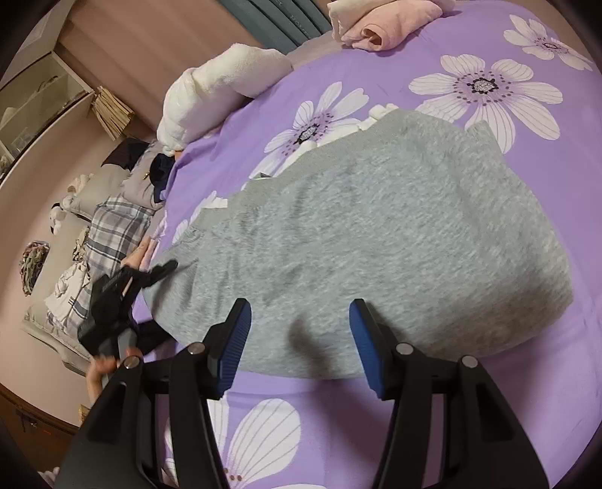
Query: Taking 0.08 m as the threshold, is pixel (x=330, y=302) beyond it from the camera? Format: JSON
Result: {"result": true}
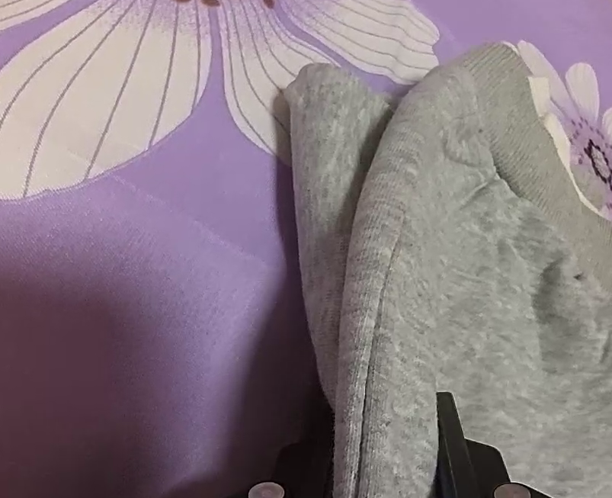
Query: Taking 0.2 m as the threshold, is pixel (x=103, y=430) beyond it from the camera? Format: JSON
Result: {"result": false}
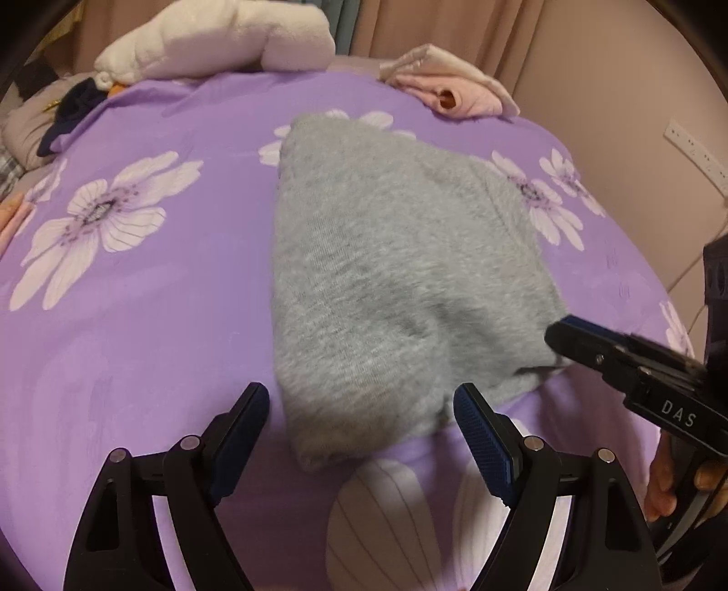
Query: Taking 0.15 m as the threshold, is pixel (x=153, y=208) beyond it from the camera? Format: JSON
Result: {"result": true}
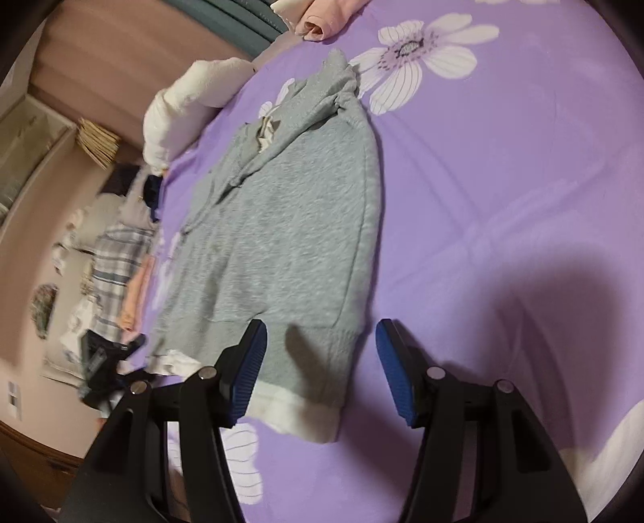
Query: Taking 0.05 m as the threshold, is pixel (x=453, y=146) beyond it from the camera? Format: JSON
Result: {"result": true}
